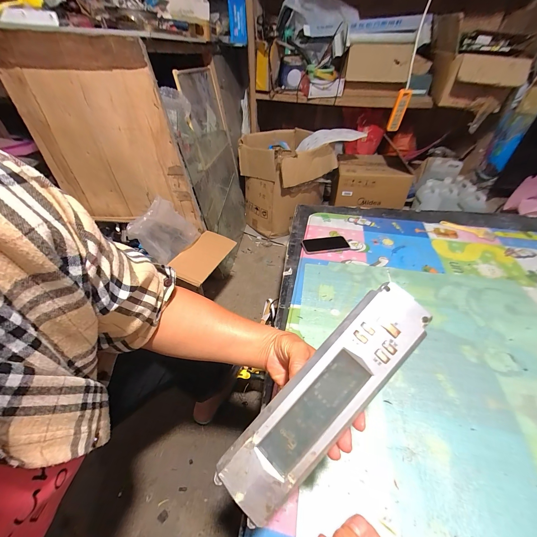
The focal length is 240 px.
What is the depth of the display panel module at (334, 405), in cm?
25.7
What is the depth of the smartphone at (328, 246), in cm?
83.4
